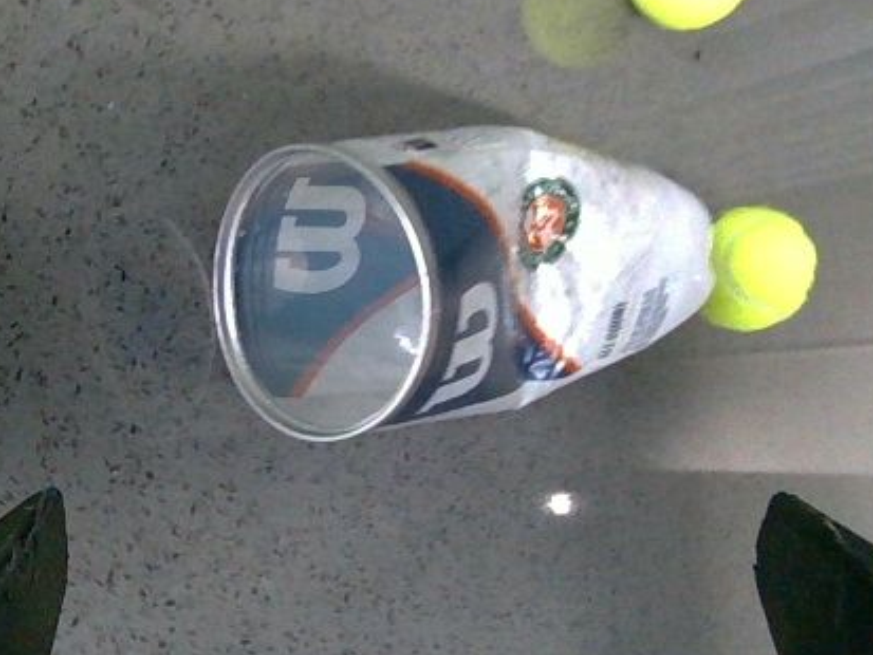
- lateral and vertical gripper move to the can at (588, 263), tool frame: Right 6.8 centimetres, then down 3.1 centimetres.
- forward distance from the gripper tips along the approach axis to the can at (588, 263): 14.8 centimetres.
